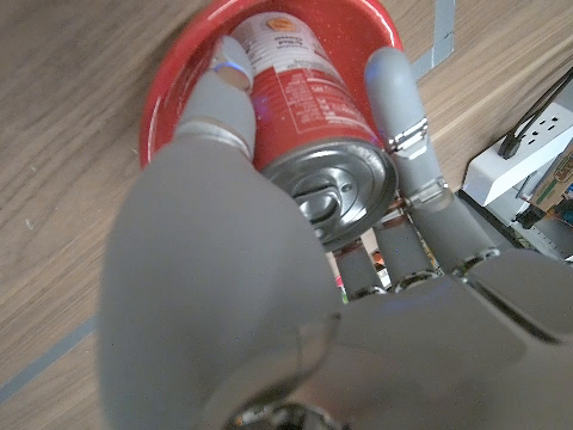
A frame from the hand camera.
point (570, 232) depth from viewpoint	155 centimetres
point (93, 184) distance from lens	18 centimetres
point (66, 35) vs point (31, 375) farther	Point (31, 375)
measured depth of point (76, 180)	18 centimetres
